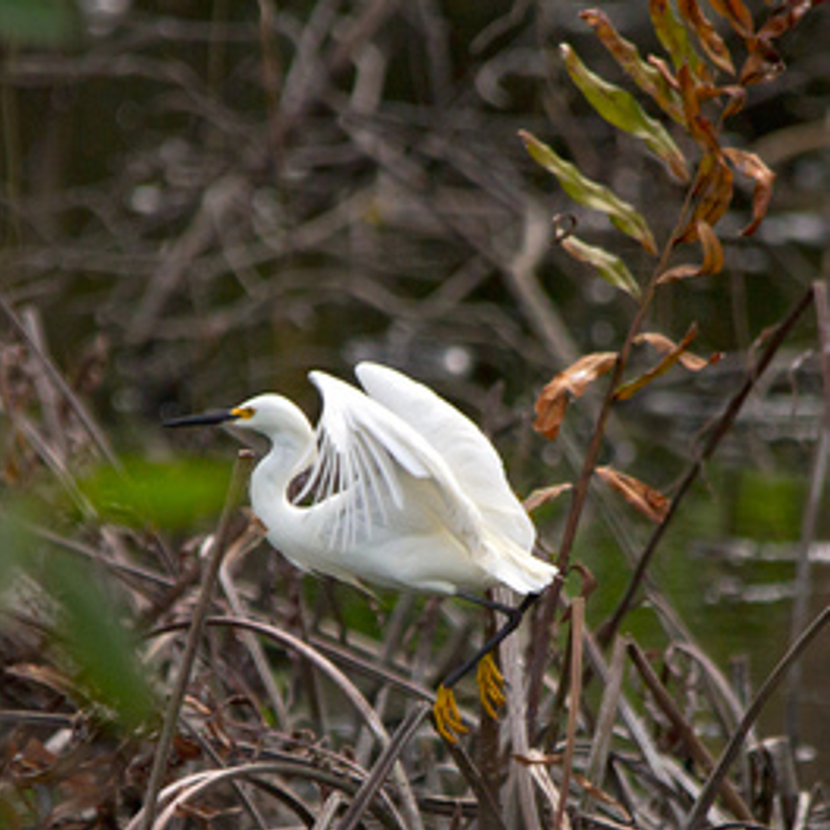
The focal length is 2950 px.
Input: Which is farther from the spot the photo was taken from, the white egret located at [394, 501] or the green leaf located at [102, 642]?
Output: white egret
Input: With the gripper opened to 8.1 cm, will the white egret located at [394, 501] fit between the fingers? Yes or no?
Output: no
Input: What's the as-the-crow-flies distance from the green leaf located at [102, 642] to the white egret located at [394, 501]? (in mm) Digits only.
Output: 1266
